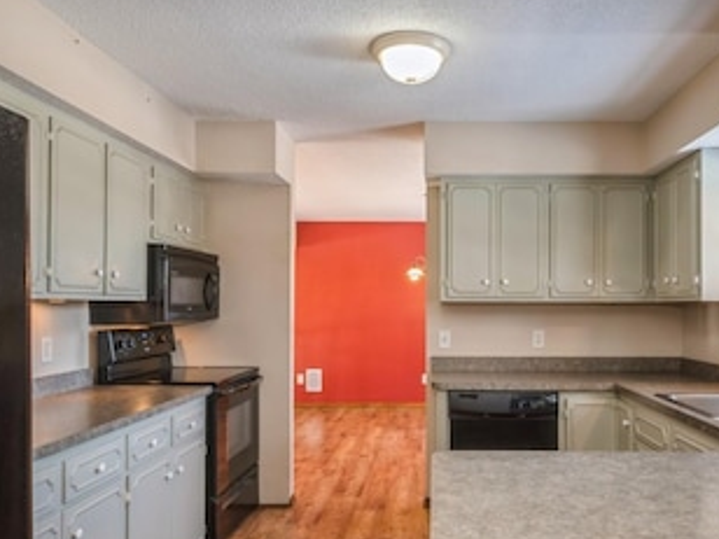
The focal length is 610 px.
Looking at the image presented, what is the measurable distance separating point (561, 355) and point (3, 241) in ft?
10.3

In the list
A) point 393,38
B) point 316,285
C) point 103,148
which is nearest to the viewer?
point 393,38

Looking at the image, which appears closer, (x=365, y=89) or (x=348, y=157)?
(x=365, y=89)

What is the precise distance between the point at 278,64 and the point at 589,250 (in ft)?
6.73

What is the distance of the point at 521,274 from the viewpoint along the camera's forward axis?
3594mm

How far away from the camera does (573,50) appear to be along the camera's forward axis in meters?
2.51

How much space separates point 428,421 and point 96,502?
184cm

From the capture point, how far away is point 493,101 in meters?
3.25

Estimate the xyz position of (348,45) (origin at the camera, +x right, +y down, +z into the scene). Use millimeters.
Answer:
(-22, -924, 2568)

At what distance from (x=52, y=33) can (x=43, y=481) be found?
1.59 meters

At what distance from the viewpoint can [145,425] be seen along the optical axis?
2.63 metres

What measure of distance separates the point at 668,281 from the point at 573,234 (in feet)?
2.03

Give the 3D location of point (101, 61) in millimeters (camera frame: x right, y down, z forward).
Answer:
(-1068, -881, 2783)

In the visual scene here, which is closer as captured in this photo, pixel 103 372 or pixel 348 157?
pixel 103 372

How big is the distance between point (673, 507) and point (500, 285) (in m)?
2.47

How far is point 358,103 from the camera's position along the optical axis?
3.37 m

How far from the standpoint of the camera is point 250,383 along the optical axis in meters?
3.78

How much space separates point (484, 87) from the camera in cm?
302

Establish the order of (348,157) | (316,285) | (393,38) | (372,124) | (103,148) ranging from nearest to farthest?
(393,38) < (103,148) < (372,124) < (348,157) < (316,285)

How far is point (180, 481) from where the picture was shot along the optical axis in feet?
9.78

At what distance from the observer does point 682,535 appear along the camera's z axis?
1.03m

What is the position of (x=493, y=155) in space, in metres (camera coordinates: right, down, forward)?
(0.84, -0.70, 3.66)
